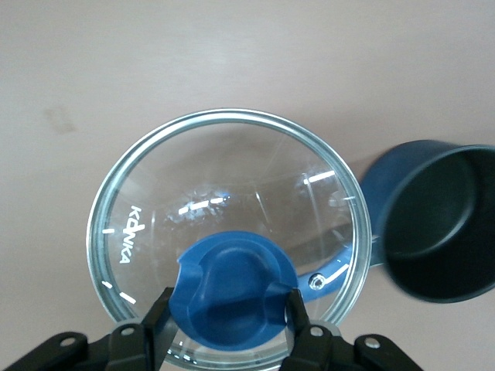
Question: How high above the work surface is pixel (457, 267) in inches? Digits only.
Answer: 2.0

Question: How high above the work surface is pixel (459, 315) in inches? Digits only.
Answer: 0.0

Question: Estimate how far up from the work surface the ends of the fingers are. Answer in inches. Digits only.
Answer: 7.9

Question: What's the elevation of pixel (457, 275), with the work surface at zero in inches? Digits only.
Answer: 2.4

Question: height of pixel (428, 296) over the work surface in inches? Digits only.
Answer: 3.2

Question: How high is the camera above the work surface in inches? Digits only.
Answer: 13.5

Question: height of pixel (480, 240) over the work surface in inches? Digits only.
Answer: 1.6

